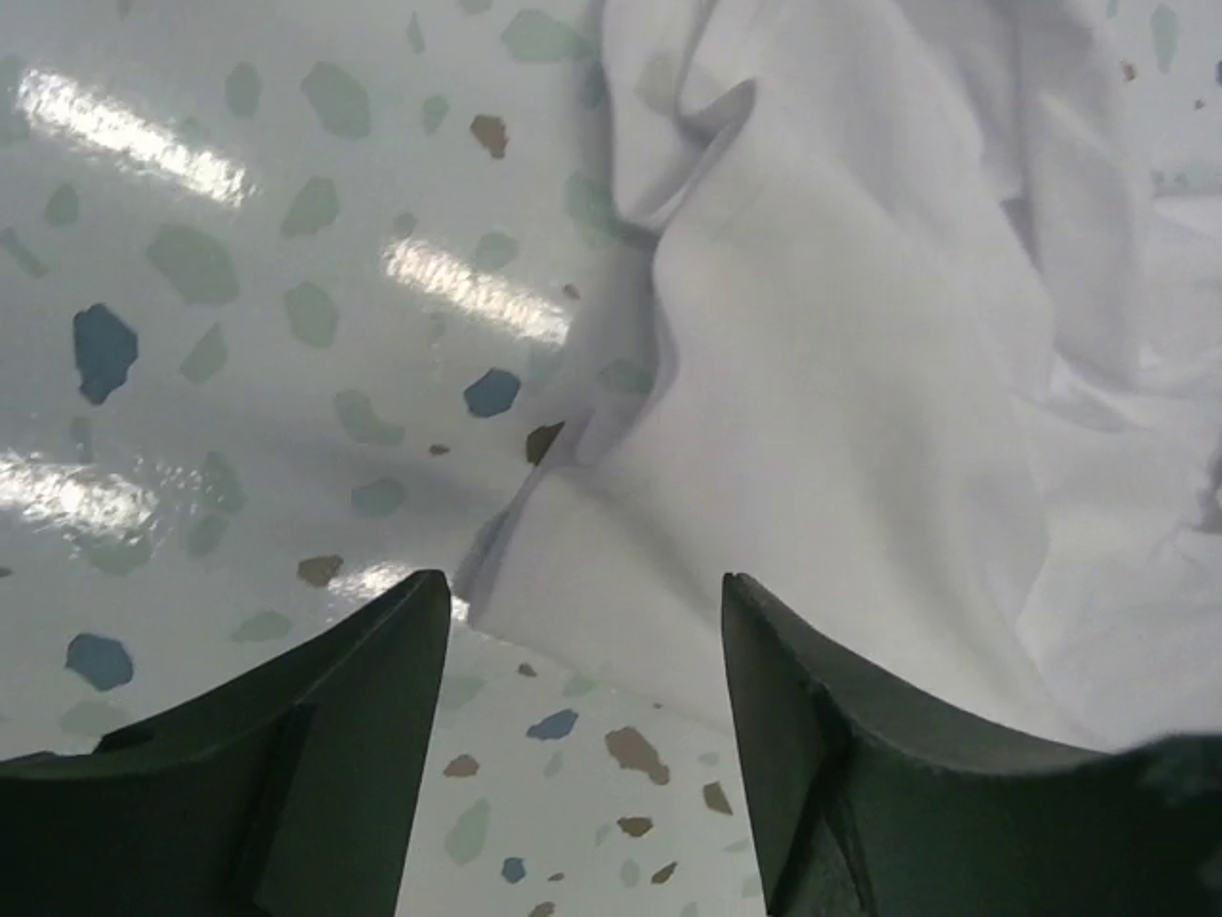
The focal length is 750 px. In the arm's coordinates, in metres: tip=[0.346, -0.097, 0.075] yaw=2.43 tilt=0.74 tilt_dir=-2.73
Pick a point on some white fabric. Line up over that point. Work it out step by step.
White fabric: pixel (930, 415)
Spot straight below the gripper: (504, 511)
Gap right in the image ≈ 0.120 m
Gap up in the image ≈ 0.025 m
Image right, in the arm's axes = (cos(yaw), sin(yaw)) = (cos(2.43), sin(2.43)) = (-0.757, 0.653)
Image up, in the arm's axes = (-sin(yaw), cos(yaw)) = (-0.653, -0.757)
Move = gap right × image right + gap up × image up = 0.120 × (-0.757, 0.653) + 0.025 × (-0.653, -0.757) = (-0.107, 0.059) m
Target = tip + move = (0.346, -0.097) + (-0.107, 0.059) = (0.239, -0.038) m
Length of the move = √((-0.107)² + 0.059²) = 0.122 m
Lined up before moving (within 0.02 m)? 0.122 ≥ 0.02, so no
